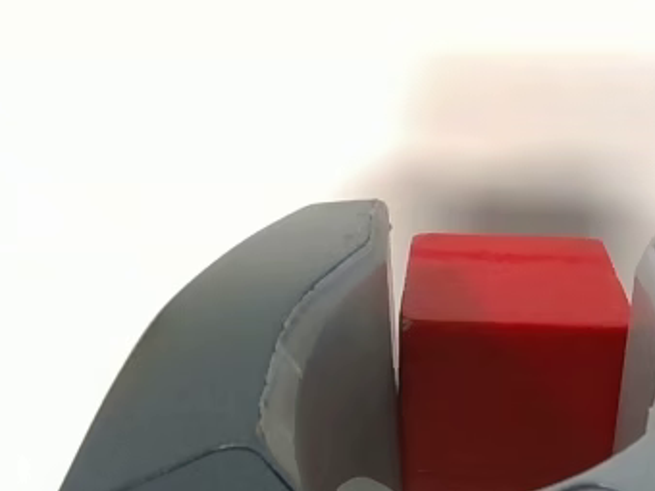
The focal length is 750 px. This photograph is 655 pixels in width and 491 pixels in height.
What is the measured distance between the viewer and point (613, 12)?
204mm

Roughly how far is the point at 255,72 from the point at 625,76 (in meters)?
0.106

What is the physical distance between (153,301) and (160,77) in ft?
0.244

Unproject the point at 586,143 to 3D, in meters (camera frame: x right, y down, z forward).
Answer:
(0.077, -0.030, 0.218)

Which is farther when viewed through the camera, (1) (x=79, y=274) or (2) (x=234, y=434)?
(1) (x=79, y=274)

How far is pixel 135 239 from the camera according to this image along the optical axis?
24.7cm

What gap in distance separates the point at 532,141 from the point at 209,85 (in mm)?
97

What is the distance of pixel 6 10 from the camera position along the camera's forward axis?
22.6 cm

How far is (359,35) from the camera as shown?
0.215 meters

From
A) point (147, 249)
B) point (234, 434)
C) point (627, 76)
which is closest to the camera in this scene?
point (234, 434)

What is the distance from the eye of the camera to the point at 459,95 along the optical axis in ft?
0.715

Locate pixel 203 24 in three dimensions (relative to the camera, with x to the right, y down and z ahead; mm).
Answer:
(-35, -63, 220)

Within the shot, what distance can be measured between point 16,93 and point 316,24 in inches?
3.70

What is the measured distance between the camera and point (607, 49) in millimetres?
208

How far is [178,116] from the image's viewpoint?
23.1cm

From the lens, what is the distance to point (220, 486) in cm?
7.4

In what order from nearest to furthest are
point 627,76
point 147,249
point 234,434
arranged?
point 234,434 → point 627,76 → point 147,249

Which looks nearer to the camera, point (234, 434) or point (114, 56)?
point (234, 434)

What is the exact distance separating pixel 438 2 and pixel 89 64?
103 millimetres

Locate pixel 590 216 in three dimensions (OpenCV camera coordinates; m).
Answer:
(0.081, -0.009, 0.226)

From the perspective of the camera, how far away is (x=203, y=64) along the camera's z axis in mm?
224

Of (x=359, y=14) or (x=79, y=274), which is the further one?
(x=79, y=274)
